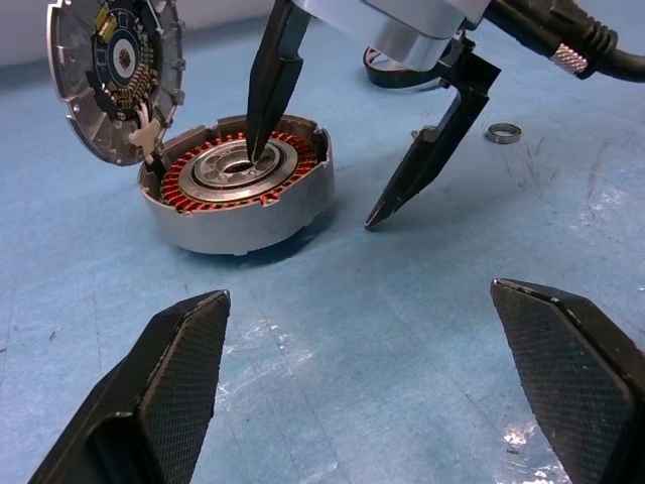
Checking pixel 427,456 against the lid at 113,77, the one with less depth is pixel 427,456.
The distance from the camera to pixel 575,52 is 117 millimetres.
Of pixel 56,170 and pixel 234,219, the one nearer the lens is pixel 234,219.
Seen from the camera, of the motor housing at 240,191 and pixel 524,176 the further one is pixel 524,176.
